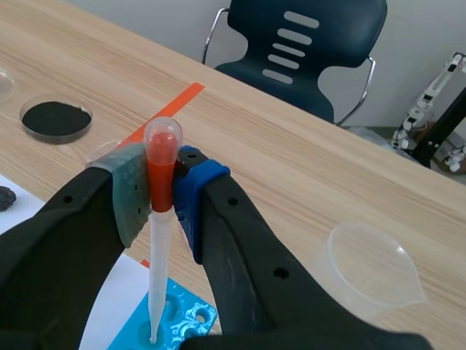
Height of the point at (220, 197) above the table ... 25.7 cm
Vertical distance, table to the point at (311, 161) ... 0.0 cm
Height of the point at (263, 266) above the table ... 26.7 cm
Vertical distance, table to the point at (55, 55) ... 0.0 cm
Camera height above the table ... 32.5 cm
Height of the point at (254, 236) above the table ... 26.5 cm
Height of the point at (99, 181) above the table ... 25.2 cm
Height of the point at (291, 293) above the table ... 27.0 cm
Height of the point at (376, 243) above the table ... 8.8 cm
